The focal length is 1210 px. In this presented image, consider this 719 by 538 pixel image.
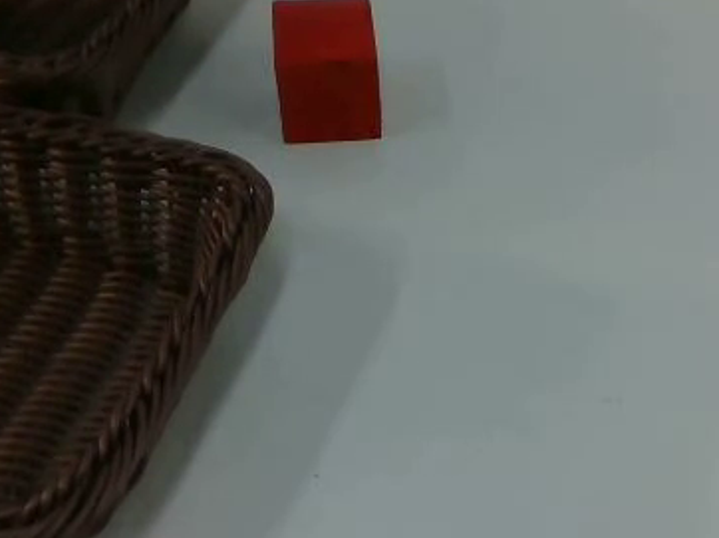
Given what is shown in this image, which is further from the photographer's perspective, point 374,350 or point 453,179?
point 453,179

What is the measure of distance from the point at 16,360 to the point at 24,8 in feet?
0.808

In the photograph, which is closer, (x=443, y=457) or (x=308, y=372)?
(x=443, y=457)

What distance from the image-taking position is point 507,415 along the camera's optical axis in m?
0.480

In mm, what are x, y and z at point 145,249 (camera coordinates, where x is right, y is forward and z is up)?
(-90, 527, 8)

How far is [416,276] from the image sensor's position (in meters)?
0.540

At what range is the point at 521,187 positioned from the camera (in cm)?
57.9

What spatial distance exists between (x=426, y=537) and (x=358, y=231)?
170mm

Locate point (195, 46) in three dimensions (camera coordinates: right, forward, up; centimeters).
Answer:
(-8.7, 67.2, 11.8)

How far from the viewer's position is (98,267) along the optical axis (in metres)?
0.533

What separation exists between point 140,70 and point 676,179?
0.869 feet

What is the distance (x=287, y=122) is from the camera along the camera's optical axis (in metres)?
0.600

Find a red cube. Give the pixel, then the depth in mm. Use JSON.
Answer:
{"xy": [328, 68], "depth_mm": 577}

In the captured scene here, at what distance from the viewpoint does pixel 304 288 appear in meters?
0.538

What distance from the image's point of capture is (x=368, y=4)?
0.603m

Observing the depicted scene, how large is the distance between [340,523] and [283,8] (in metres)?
0.270

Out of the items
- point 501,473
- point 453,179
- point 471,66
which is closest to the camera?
point 501,473

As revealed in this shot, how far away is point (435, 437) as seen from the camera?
47.5cm
